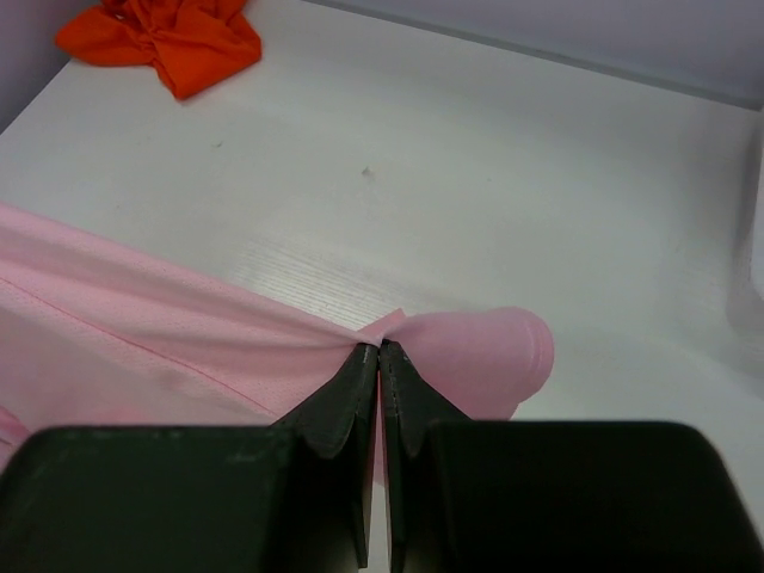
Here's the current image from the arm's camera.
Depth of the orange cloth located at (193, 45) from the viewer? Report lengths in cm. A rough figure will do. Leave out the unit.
61
